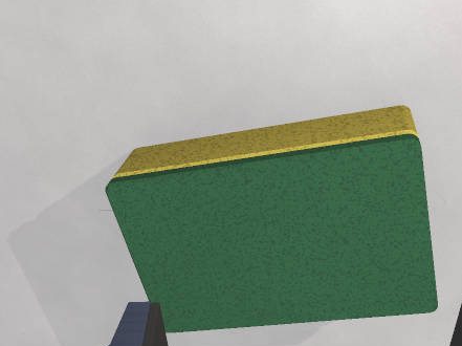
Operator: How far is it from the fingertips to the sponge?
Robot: 5.5 centimetres.
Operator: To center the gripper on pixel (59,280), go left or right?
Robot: Left.
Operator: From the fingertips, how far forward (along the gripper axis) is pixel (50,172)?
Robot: 9.7 centimetres.
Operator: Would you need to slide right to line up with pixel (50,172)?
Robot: No.
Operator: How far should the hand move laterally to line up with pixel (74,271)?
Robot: Left by 9.8 centimetres.
